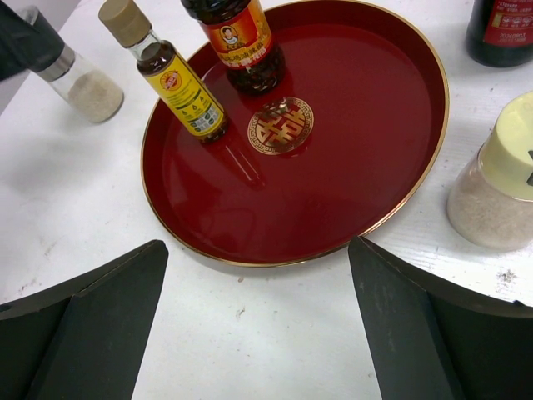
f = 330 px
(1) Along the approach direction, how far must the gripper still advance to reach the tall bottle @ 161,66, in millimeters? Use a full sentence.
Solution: The fingertips would come level with the tall bottle @ 161,66 after a forward move of 177 mm.
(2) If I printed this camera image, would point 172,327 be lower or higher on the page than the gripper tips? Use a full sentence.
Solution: In the camera image, point 172,327 appears lower than the gripper tips.
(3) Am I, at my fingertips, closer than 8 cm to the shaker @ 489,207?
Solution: no
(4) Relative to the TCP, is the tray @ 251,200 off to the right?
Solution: no
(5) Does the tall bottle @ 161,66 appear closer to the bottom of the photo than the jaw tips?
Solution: No.
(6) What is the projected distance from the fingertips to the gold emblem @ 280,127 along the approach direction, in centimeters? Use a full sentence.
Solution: Moving straight along its axis, the tool tip reaches the level of the gold emblem @ 280,127 after 19.2 cm.
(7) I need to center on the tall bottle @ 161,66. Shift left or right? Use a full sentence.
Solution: From the hand's current position, the tall bottle @ 161,66 is to the left.
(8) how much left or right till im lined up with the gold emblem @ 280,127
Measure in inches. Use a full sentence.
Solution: The sideways correction needed to align the end effector with the gold emblem @ 280,127 is 0.7 in to the right.
